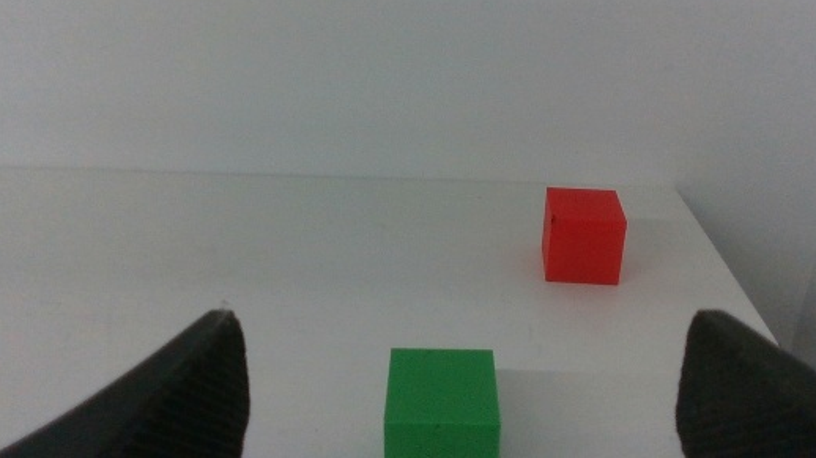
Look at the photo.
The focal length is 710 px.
**Question:** What's the approach-axis offset to the green cube located at (441, 398) from the fingertips in cm? Return JSON.
**Answer:** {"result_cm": 16.0}

**Question:** What's the approach-axis offset to the red cube located at (583, 236) from the fingertips in cm? Return JSON.
**Answer:** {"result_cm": 33.8}

**Question:** What is the two-direction offset between the gripper axis and the green cube located at (441, 398) in cm? Return JSON. Count right and down as positive.
**Answer:** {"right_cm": -0.1, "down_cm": 13.1}

**Question:** Does the end effector need a leftward or rightward shift to align with the red cube located at (583, 236)? Return JSON.
**Answer:** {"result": "right"}

